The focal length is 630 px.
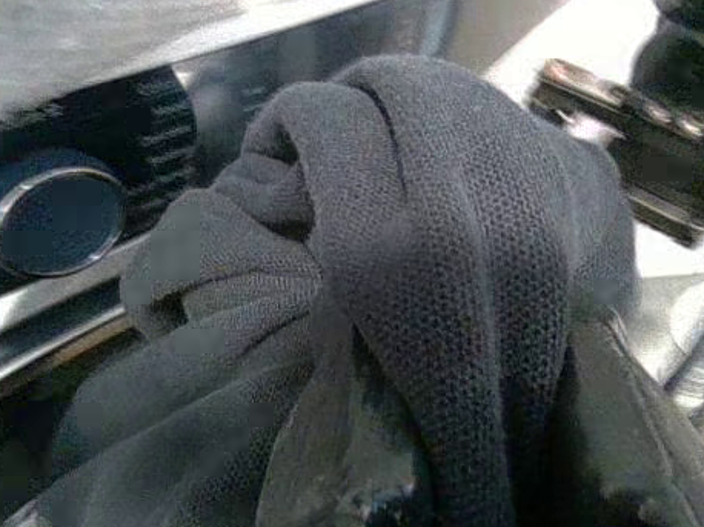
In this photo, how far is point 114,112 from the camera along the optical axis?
0.264 m

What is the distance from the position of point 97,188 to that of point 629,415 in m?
0.250

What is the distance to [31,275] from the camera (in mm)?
275

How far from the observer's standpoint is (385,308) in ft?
0.213

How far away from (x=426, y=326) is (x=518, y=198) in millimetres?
18

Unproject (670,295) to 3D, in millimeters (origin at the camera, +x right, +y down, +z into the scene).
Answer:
(128, 13, 243)

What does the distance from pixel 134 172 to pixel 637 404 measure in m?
0.270

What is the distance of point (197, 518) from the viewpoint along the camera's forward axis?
0.099 meters

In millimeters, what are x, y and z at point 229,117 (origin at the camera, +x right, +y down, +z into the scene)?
(-60, -72, 315)

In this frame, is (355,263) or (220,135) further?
(220,135)

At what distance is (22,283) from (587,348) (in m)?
0.285

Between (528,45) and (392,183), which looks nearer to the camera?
(392,183)

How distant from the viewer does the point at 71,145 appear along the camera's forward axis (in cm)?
25.9

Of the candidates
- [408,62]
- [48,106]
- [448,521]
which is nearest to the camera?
[448,521]

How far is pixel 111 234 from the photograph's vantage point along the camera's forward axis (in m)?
0.289

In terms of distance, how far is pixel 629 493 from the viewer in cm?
5.5

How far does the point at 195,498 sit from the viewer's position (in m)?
0.101

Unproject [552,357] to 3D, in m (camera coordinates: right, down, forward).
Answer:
(0.021, 0.010, 0.063)

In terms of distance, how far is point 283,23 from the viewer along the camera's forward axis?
300mm

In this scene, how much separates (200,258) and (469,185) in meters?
0.081

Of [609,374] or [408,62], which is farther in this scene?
[408,62]

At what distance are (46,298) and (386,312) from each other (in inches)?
11.43

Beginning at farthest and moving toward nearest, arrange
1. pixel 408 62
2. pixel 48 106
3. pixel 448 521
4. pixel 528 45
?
pixel 528 45 → pixel 48 106 → pixel 408 62 → pixel 448 521
